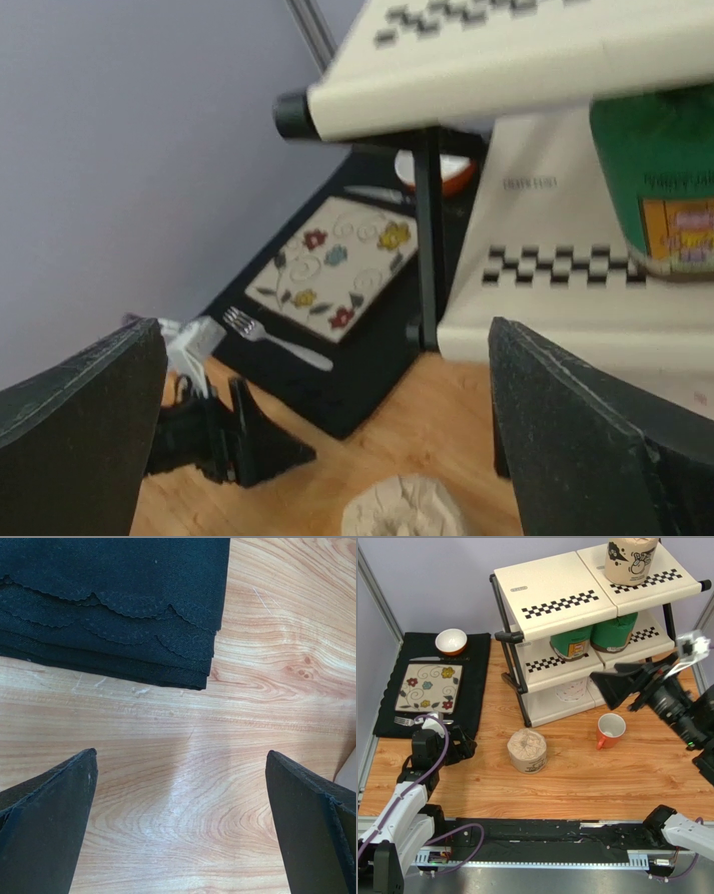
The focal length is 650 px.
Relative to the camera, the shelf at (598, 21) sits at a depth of 26 cm.
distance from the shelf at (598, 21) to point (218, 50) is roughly 71 cm
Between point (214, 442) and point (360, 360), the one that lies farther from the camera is point (360, 360).
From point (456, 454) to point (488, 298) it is 24 cm.
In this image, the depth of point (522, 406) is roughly 13 cm.
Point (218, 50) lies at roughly 88 cm from the camera.
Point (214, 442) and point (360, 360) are 21 cm apart.
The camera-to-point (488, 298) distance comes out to 45 cm.
